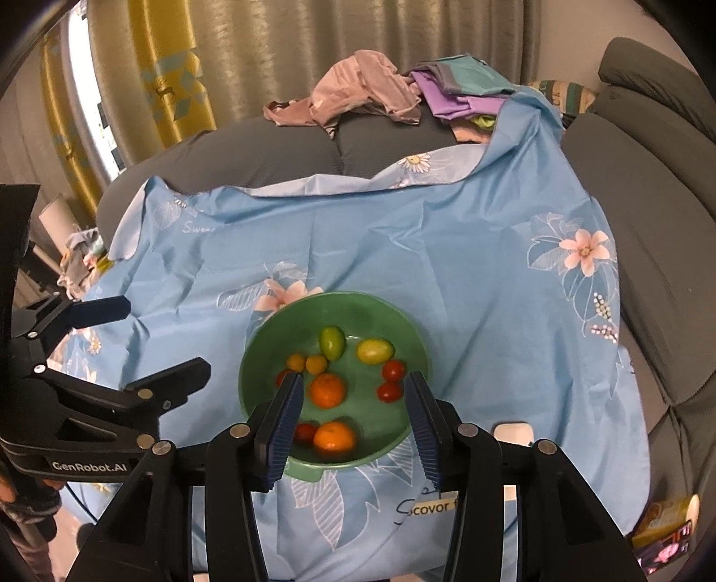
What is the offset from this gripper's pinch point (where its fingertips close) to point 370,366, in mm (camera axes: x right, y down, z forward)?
(17, 40, 223)

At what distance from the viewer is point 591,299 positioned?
0.350m

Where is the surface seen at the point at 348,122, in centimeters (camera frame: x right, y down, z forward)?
(-1.9, -42.6, 53.5)

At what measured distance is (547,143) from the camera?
1.387 ft

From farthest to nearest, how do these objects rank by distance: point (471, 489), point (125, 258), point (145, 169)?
point (125, 258) > point (145, 169) > point (471, 489)

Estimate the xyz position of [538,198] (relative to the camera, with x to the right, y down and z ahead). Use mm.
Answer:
(397, -239, 475)

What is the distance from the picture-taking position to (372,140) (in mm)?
541

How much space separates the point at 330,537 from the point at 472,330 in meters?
0.328

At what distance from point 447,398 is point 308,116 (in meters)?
0.647

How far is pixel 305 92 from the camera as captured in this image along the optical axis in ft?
2.472

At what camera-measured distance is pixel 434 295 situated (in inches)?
16.44

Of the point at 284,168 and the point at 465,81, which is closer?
the point at 465,81

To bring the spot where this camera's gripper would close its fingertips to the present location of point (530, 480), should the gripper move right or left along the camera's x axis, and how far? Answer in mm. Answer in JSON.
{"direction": "right", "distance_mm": 47}

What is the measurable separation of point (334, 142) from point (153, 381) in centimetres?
61.8

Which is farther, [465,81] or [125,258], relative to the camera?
[125,258]

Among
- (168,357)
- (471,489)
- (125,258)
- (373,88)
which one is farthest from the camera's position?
(125,258)

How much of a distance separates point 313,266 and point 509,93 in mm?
579

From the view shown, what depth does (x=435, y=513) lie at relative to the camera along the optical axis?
0.230 m

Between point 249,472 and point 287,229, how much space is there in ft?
1.784

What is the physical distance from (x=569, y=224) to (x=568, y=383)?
1.122ft

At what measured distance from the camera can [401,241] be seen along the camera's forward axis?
0.493 metres

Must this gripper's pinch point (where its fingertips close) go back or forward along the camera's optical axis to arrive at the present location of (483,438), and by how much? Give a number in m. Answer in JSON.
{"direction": "back", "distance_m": 0.059}

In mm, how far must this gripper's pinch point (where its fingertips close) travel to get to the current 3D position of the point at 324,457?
181

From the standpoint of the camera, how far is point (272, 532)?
21.4 centimetres

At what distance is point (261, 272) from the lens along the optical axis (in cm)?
47.4

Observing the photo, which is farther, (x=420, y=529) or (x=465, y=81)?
(x=465, y=81)

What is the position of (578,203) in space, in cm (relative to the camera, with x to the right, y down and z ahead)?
(47.0, -21.9, 41.2)
